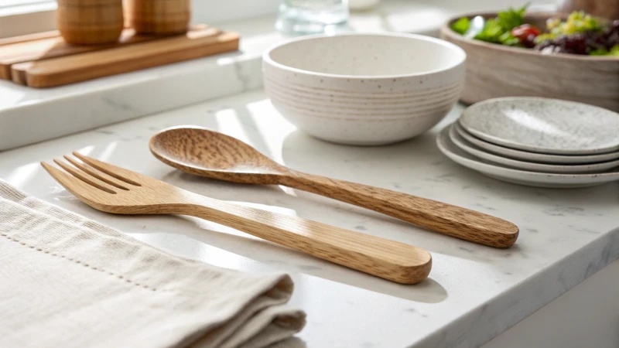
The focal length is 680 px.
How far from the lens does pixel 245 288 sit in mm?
473

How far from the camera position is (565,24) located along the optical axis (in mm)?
1174

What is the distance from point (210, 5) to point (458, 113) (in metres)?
0.62

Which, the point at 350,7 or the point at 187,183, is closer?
the point at 187,183

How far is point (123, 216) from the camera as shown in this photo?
675 mm

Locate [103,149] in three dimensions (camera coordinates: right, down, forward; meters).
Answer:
(-0.26, -0.03, 0.88)

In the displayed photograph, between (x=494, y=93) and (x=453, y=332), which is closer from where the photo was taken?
(x=453, y=332)

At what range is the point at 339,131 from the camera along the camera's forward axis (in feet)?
2.79

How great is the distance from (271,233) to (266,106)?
0.50m

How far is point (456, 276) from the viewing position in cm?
59

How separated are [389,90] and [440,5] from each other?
992 mm

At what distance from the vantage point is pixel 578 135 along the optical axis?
86 cm

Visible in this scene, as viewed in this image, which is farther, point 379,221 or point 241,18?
point 241,18

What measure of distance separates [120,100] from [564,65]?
0.64 meters

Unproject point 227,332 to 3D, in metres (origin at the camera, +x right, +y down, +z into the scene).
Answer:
(-0.05, 0.10, 0.45)

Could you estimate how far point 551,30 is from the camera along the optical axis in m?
1.24

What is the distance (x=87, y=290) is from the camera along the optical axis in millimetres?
487

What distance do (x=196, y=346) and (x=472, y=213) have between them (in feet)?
1.07

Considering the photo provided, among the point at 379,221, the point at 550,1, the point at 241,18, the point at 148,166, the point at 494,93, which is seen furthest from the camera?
the point at 550,1

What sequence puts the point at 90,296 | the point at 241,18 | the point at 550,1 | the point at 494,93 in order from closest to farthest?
the point at 90,296 → the point at 494,93 → the point at 241,18 → the point at 550,1

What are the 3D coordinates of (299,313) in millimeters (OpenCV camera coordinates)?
(-7, 96, 472)

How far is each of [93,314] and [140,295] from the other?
0.04 m

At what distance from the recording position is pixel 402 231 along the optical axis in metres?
0.67
